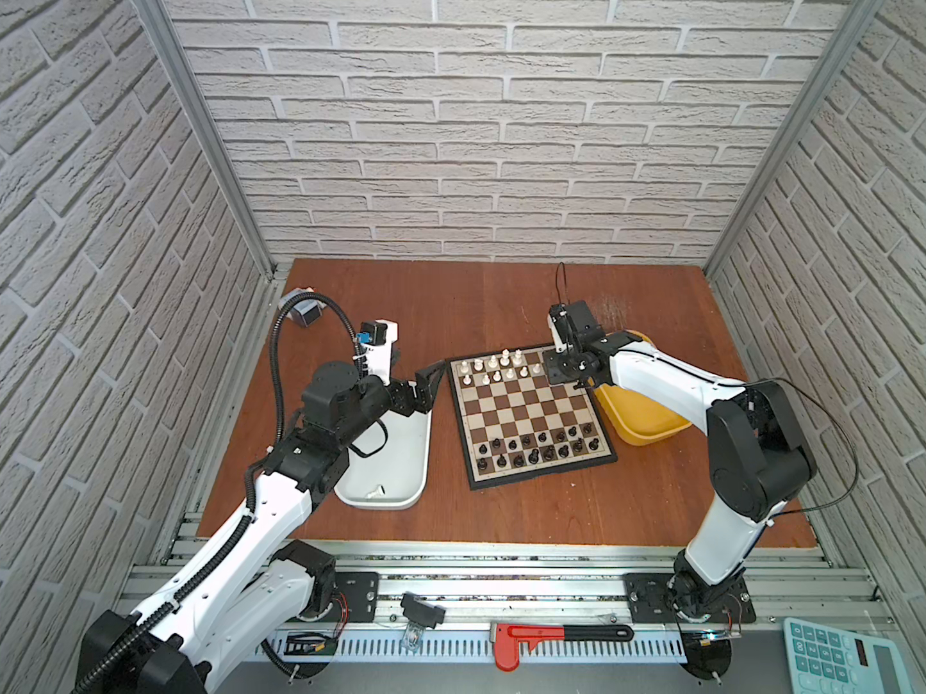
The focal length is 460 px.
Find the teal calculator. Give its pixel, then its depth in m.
(823, 658), 0.701 m
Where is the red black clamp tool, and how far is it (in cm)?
(508, 638), 70.6 cm
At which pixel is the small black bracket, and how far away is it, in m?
(416, 609), 0.729 m
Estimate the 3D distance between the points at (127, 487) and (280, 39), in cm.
81.8
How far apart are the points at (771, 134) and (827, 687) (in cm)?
99.4
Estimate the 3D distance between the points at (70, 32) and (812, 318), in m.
1.316
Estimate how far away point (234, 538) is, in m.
0.473
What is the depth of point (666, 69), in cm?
89.2
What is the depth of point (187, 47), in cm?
85.6
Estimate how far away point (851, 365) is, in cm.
81.9
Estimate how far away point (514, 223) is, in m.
1.183
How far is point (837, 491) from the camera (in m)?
0.854
